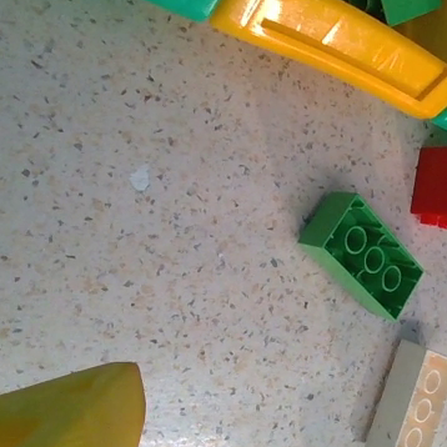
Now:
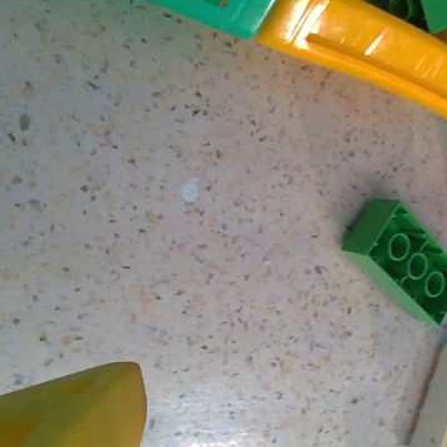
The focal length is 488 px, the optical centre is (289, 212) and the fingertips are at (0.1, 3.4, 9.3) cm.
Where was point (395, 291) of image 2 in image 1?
[352, 285]
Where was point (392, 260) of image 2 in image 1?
[349, 254]
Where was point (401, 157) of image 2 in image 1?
[359, 151]
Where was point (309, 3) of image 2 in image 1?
out of view
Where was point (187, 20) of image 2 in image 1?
[140, 1]
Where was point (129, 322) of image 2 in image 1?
[73, 314]
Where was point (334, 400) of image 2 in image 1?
[289, 395]
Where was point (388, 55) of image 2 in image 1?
[346, 45]
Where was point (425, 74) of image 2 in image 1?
[382, 65]
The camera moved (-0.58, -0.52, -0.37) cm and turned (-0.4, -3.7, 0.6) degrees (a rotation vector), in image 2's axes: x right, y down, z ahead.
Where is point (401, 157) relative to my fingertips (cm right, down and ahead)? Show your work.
In image 1: (359, 151)
Lens distortion: small
Corrected for the turn = (359, 151) rotated by (0.4, 3.7, -0.6) degrees = (391, 146)
Shift in y = 146 - 157 = -11 px
Pixels from centre = 146 - 212 = -66 px
Depth = (focal length * move down - pixels from centre * move ahead) / shift = (488 * (-0.52) - (-66) * (-0.37)) / (-11) = (-253.76 - 24.42) / (-11) = -278.18 / (-11) = 25.3 cm
Right of the camera = (x - centre x) * depth / focal length = (401 - 289) * 25.3 / 488 = 5.8 cm
Down from the camera = (y - centre y) * depth / focal length = (157 - 212) * 25.3 / 488 = -2.9 cm
From the fingertips = (right, down, depth) - fingertips = (5.8, -2.9, 25.3) - (0.1, 3.4, 9.3) = (5.7, -6.3, 16.0) cm
Between the fingers? no
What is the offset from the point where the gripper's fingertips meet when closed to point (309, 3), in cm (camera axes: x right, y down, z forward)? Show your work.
In image 1: out of view, so can't triangulate
Estimated depth ~ 16.6 cm
Right of the camera = (x - centre x) * depth / focal length = (309 - 289) * 16.6 / 488 = 0.7 cm
Down from the camera = (y - centre y) * depth / focal length = (3 - 212) * 16.6 / 488 = -7.1 cm
From the fingertips = (right, down, depth) - fingertips = (0.7, -7.1, 16.6) - (0.1, 3.4, 9.3) = (0.6, -10.5, 7.3) cm
Between the fingers? no
